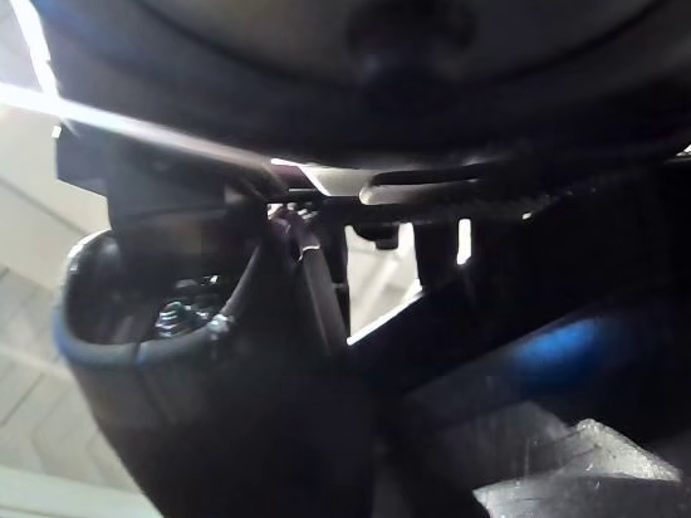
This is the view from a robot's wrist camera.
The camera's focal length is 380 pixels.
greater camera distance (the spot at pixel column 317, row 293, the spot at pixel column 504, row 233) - The spot at pixel column 504, row 233.
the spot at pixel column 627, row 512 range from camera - 2.7 inches.
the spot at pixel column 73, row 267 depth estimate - 2.3 inches.
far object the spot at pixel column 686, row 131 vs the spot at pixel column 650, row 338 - The spot at pixel column 650, row 338.
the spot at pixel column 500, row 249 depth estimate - 4.3 inches.
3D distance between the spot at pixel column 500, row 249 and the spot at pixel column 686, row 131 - 2.1 inches.
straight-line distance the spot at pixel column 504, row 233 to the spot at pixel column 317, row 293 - 2.6 inches.
